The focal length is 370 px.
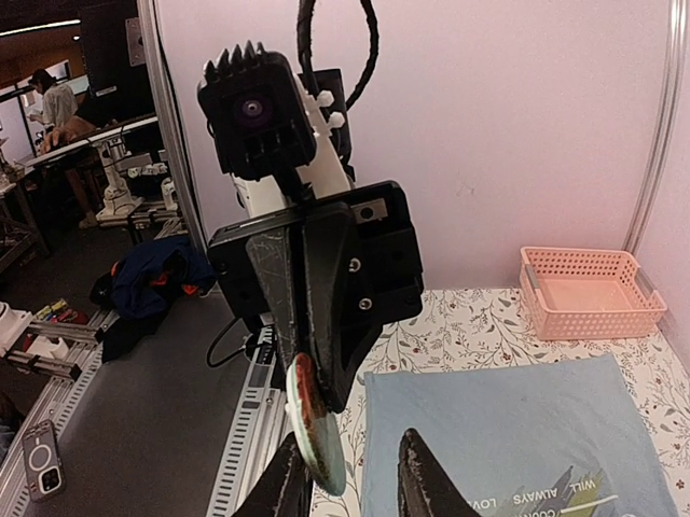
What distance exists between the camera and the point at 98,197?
9.703 ft

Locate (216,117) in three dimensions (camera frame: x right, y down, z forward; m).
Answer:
(-0.048, -0.052, 0.124)

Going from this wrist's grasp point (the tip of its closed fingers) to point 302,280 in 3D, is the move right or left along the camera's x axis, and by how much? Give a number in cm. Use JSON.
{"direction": "left", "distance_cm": 1.8}

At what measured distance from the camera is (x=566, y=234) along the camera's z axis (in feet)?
2.390

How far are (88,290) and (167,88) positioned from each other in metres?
2.247

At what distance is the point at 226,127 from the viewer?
128 millimetres

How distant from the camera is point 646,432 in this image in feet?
1.347

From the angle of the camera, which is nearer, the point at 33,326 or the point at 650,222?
the point at 650,222

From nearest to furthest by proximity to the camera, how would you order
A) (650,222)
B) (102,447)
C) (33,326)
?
1. (102,447)
2. (650,222)
3. (33,326)

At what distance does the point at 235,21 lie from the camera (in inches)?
20.90

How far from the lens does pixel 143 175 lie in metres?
1.146

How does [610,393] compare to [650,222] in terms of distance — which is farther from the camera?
[650,222]

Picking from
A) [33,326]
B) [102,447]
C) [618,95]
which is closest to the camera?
[102,447]

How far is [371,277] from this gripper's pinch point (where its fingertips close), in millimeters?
97

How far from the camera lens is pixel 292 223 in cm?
15.8

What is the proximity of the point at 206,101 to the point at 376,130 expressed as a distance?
1.862 feet

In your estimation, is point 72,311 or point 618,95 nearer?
point 618,95

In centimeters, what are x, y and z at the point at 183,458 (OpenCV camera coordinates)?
(-24.8, 30.8, 46.6)

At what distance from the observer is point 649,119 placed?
556 millimetres

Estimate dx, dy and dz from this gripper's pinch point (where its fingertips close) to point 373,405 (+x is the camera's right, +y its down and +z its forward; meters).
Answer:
(0.041, 0.181, 0.450)

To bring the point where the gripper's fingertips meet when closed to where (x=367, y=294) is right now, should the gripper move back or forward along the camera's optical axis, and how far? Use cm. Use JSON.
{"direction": "forward", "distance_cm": 7.2}

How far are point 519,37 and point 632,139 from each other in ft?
1.109

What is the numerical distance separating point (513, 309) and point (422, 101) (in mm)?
445

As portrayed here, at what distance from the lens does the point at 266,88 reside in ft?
0.396

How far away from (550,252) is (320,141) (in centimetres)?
71.3

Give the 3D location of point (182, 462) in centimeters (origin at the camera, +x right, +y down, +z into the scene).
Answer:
(-24.8, 31.3, 46.0)

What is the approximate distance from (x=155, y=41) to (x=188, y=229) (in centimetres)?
40.4
